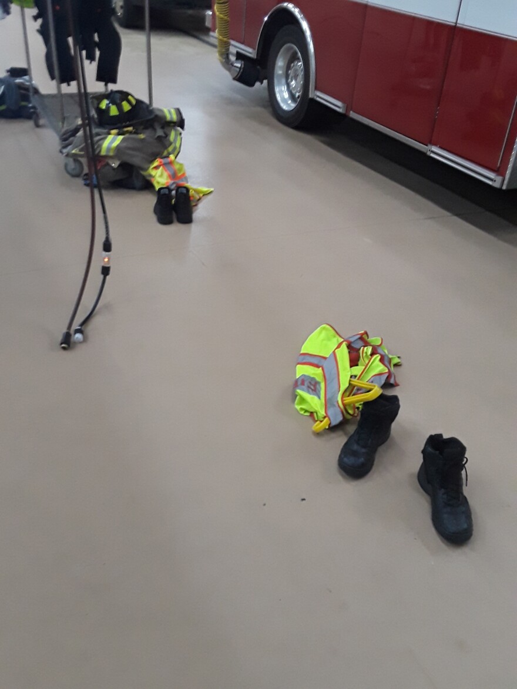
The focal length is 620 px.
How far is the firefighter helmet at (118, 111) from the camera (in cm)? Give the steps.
Edges: (95, 108), (134, 107)
Actual size ≈ 26.9 cm
Size in the image = √((134 - 95)² + (108 - 107)²) = 39 px
Distance = focal length · actual size / size in the image = 620 · 26.9 / 39 = 427.6 cm
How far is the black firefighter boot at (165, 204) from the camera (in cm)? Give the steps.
Edges: (162, 187), (164, 225)
Actual size ≈ 23.9 cm
Size in the image = √((164 - 162)² + (225 - 187)²) = 38 px
Distance = focal length · actual size / size in the image = 620 · 23.9 / 38 = 389.9 cm
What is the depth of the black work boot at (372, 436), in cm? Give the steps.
Edges: (389, 395), (349, 478)
Actual size ≈ 33.8 cm
Size in the image = √((389 - 349)² + (478 - 395)²) = 92 px
Distance = focal length · actual size / size in the image = 620 · 33.8 / 92 = 227.8 cm
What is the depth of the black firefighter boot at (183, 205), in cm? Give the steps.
Edges: (179, 186), (185, 224)
Actual size ≈ 24.4 cm
Size in the image = √((185 - 179)² + (224 - 186)²) = 38 px
Distance = focal length · actual size / size in the image = 620 · 24.4 / 38 = 398.1 cm
